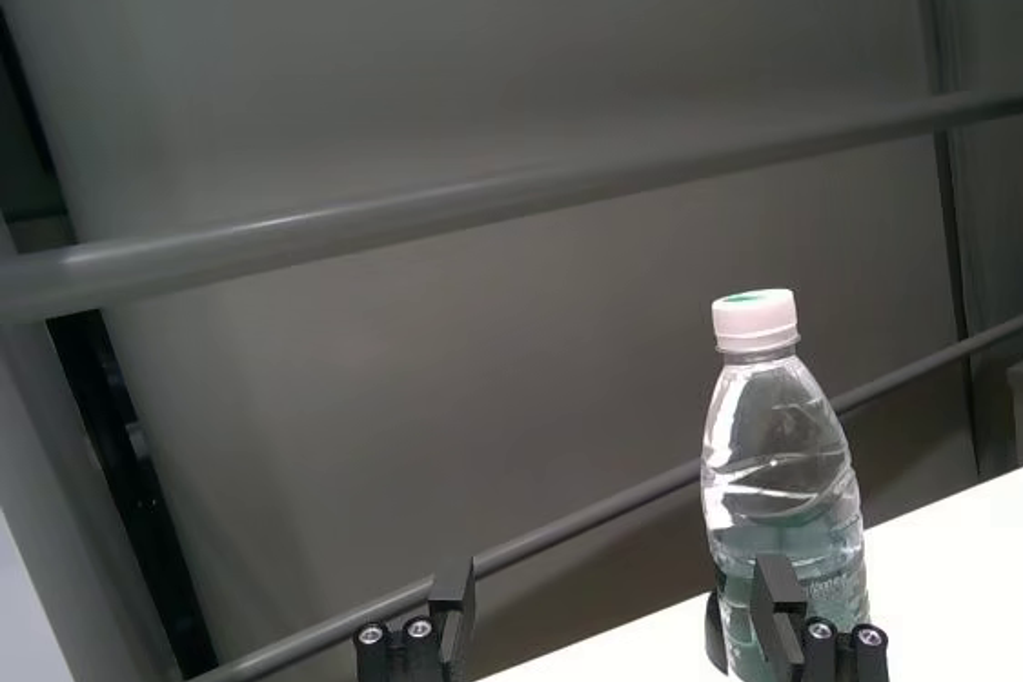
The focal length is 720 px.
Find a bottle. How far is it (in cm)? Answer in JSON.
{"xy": [778, 482], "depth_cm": 26.1}
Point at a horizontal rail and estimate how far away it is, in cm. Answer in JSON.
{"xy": [128, 268], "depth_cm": 50.3}
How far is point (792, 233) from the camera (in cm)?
105.6
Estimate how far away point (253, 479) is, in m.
0.755
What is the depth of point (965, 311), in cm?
127.2
